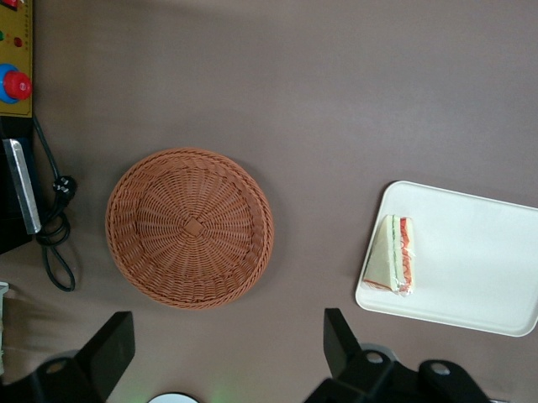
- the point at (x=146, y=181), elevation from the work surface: 3 centimetres.
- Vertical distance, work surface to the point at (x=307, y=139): 0 centimetres.
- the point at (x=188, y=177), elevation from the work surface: 2 centimetres.
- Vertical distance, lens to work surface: 60 centimetres.
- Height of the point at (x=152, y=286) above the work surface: 5 centimetres.
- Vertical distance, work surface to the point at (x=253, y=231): 2 centimetres.
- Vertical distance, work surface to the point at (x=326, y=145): 0 centimetres.
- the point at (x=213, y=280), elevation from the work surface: 2 centimetres.
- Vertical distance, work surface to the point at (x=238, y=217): 2 centimetres.
